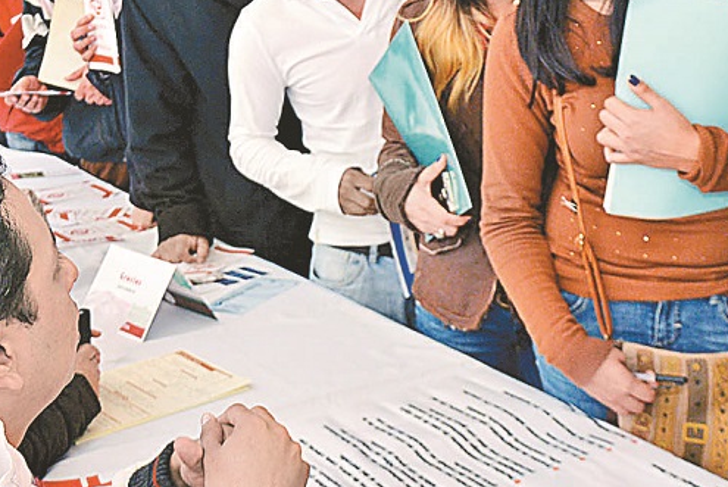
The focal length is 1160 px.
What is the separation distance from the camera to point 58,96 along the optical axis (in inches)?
136

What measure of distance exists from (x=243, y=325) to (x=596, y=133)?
74cm

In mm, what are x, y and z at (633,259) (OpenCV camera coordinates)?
(362, 22, 1556)

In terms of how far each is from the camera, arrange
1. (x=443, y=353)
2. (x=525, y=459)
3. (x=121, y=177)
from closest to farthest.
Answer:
1. (x=525, y=459)
2. (x=443, y=353)
3. (x=121, y=177)

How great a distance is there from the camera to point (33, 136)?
3584 millimetres

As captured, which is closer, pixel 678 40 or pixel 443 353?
pixel 678 40

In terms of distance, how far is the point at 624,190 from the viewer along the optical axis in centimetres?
150

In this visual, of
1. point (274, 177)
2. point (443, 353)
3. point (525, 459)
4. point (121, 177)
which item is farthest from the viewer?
point (121, 177)

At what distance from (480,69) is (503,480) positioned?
0.71m

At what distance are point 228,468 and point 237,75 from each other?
134 cm

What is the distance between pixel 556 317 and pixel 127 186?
2.00 meters

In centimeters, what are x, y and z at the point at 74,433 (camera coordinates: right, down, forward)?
(-38, 25, 155)

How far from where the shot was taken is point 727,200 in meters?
1.52

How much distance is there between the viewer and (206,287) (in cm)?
220

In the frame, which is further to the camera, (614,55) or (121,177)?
(121,177)

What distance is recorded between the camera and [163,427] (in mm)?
1609

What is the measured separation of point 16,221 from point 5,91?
2.77 metres

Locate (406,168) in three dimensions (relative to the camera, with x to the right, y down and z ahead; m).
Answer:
(0.07, -0.12, 1.86)

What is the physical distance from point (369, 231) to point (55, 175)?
4.44 feet

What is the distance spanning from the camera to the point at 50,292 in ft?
3.15

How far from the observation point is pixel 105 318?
6.52 feet

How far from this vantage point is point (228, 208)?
8.23 ft

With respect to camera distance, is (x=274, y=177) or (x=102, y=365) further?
(x=274, y=177)
